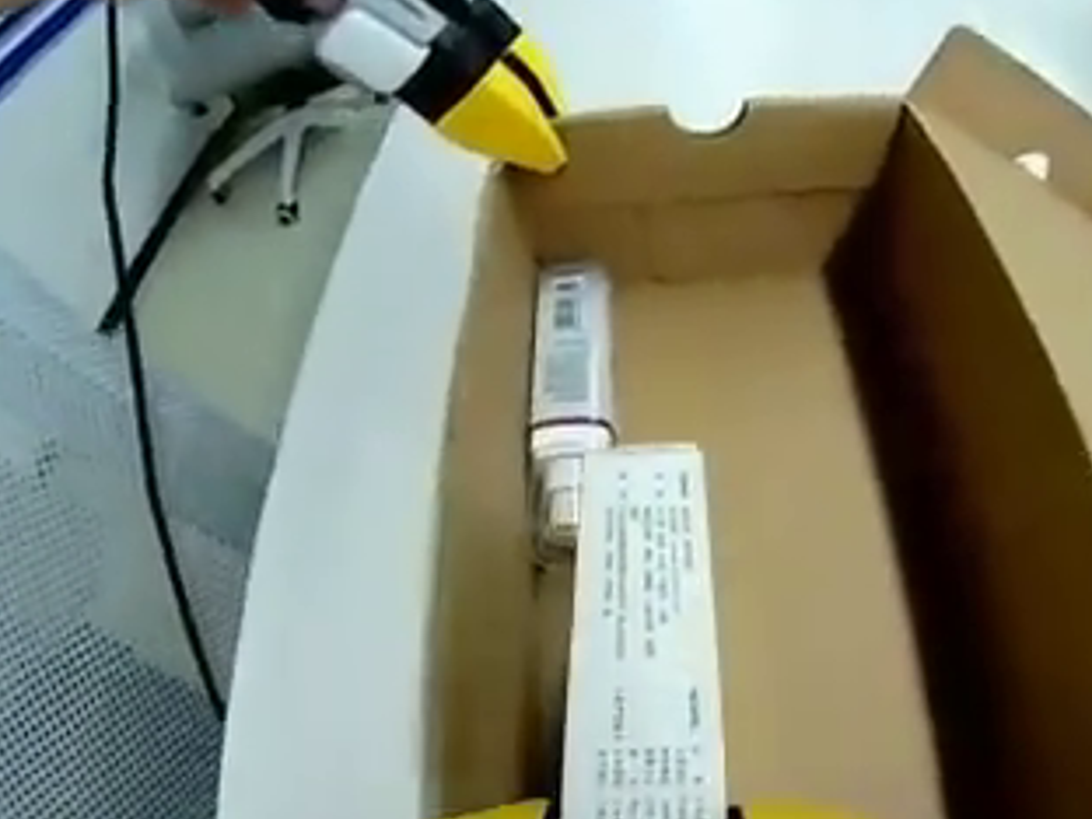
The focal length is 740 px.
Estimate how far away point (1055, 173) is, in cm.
26.4
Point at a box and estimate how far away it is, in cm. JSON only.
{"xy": [1055, 617], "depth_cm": 16.9}
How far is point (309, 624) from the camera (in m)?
0.246
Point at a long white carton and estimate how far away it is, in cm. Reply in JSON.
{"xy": [645, 733], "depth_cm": 12.2}
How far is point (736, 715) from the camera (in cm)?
21.7
